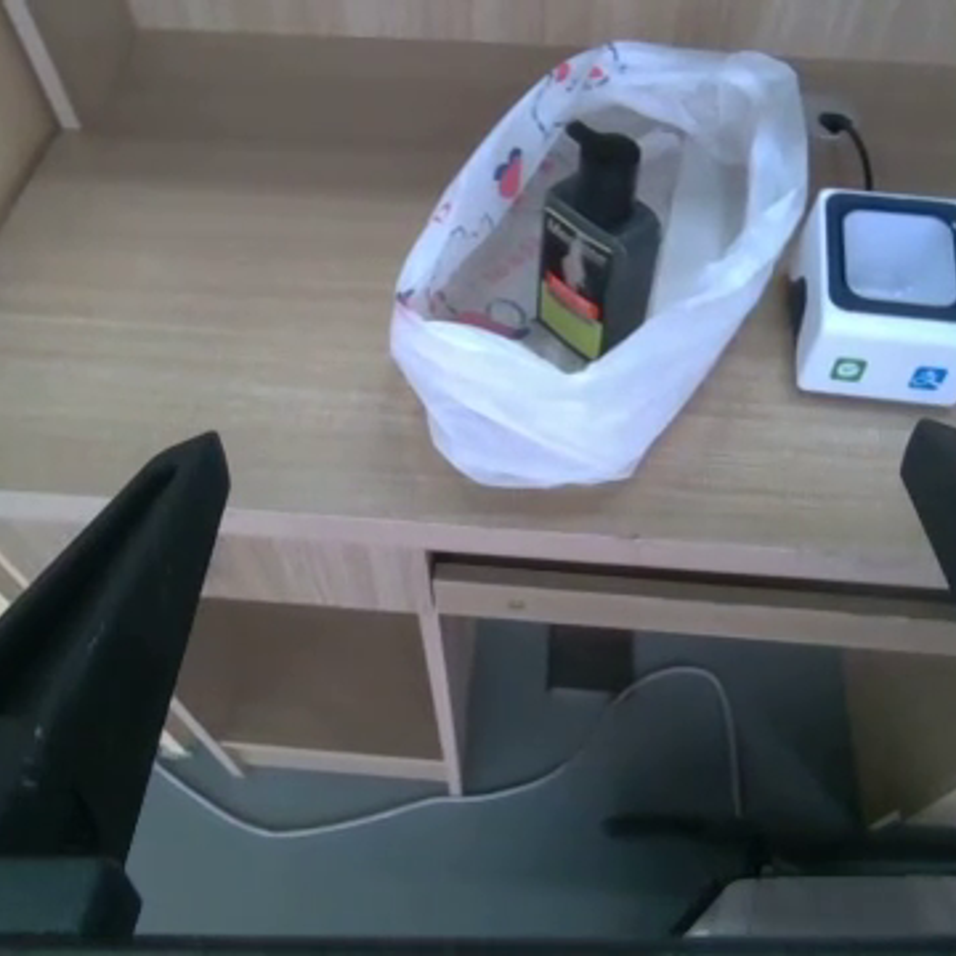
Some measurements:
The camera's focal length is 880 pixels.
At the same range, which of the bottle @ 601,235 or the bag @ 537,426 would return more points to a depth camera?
The bag.
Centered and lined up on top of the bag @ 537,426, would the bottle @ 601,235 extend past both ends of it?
No.
